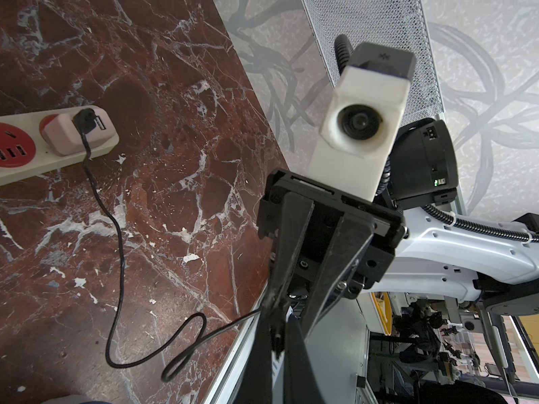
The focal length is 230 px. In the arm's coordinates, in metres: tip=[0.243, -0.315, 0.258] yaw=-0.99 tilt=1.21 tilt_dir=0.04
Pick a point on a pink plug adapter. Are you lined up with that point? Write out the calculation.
Pink plug adapter: pixel (58, 131)
Going straight down, the gripper lands at: (76, 325)
Offset right in the image ≈ -0.076 m
Offset up in the image ≈ 0.141 m
Image right, in the arm's axes = (cos(yaw), sin(yaw)) = (cos(-0.99), sin(-0.99)) = (0.549, -0.836)
Image up, in the arm's axes = (-sin(yaw), cos(yaw)) = (0.836, 0.549)
Move = offset right * image right + offset up * image up = -0.076 * (0.549, -0.836) + 0.141 * (0.836, 0.549) = (0.076, 0.141) m
Target = tip + move = (0.243, -0.315) + (0.076, 0.141) = (0.319, -0.174) m
Length of the move = sqrt(0.076^2 + 0.141^2) = 0.160 m
Lined up (within 0.02 m)? 0.160 >= 0.02, so no
